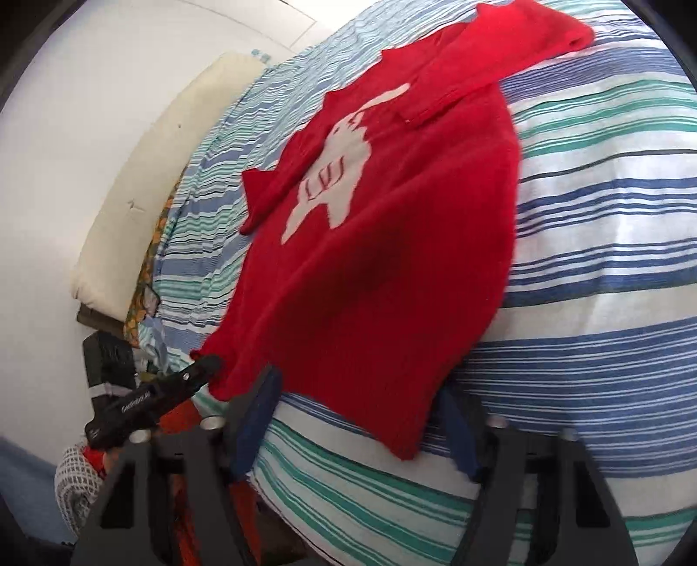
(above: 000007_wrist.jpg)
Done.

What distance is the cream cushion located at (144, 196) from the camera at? 81 centimeters
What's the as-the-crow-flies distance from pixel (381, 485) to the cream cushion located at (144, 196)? 124 centimeters
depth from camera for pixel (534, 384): 8 centimeters
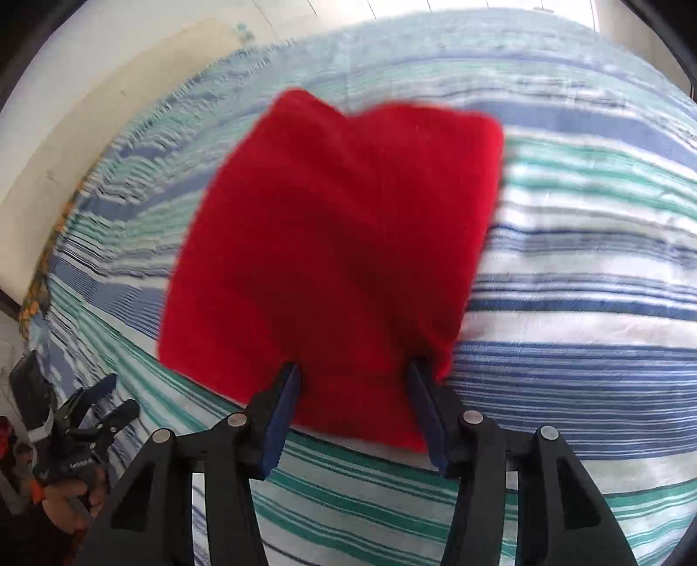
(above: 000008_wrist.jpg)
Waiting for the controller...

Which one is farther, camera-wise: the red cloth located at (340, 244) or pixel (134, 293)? pixel (134, 293)
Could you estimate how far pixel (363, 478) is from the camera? 10 centimeters
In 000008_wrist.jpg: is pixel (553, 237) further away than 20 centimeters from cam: no
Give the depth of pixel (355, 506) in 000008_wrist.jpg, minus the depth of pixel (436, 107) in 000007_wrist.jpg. -8 centimeters
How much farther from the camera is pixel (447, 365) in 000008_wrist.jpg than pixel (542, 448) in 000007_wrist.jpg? 4 centimeters
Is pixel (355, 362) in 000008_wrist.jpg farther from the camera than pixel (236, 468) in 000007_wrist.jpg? yes
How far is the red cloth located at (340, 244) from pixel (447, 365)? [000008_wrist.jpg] 7 centimeters
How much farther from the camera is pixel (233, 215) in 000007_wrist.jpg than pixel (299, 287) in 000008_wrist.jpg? 43 centimeters
